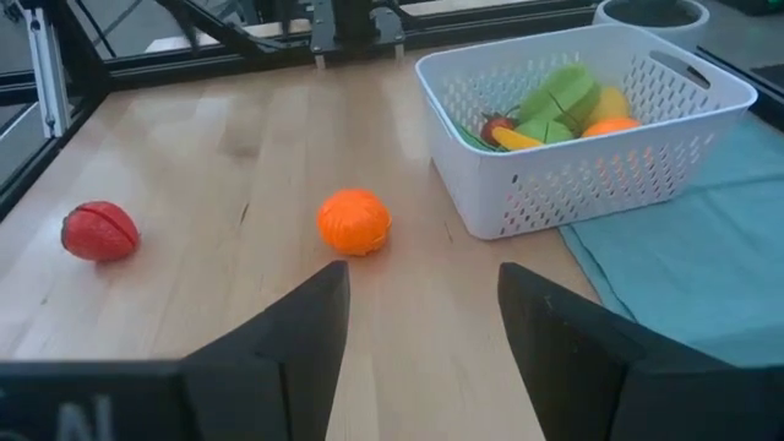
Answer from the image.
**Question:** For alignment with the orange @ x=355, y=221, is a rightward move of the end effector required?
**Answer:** Nope.

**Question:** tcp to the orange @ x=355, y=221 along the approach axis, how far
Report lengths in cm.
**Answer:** 16.2 centimeters.

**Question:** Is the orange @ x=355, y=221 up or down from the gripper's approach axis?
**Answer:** Down.

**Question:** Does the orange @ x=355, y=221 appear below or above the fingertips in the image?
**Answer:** Above.

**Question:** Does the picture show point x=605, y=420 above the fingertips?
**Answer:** Nope.

